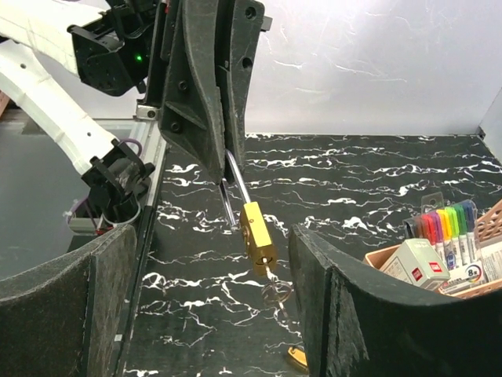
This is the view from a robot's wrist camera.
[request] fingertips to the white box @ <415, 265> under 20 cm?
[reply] Nope
